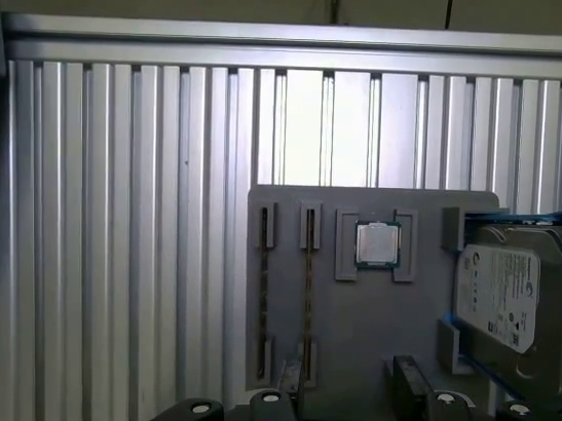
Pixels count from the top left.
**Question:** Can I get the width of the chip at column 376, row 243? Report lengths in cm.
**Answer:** 3.3 cm

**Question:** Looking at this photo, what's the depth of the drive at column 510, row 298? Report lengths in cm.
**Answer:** 24.3 cm

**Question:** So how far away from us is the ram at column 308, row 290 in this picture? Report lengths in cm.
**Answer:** 33.1 cm

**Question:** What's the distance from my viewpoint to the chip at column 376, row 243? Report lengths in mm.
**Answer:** 321 mm

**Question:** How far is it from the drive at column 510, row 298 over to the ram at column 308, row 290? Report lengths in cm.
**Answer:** 15.2 cm

